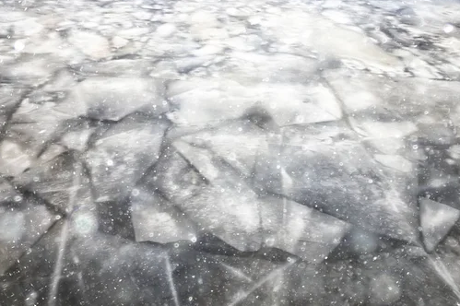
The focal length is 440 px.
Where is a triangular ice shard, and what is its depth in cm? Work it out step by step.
Pixel: (436, 221)
Endpoints: (430, 251), (440, 203)
Size in pixels = √((440 - 430)² + (251 - 203)²) = 49 px
True size ≈ 28.8 cm
Depth = focal length × true size / size in pixels = 440 × 28.8 / 49 = 258.6 cm
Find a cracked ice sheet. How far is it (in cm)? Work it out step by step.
Pixel: (249, 97)
Endpoints: (168, 97), (339, 106)
Size in pixels = √((339 - 168)² + (106 - 97)²) = 171 px
True size ≈ 136.0 cm
Depth = focal length × true size / size in pixels = 440 × 136.0 / 171 = 349.9 cm
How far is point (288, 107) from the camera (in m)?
3.44
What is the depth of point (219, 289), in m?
2.29
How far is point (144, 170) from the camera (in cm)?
287.2
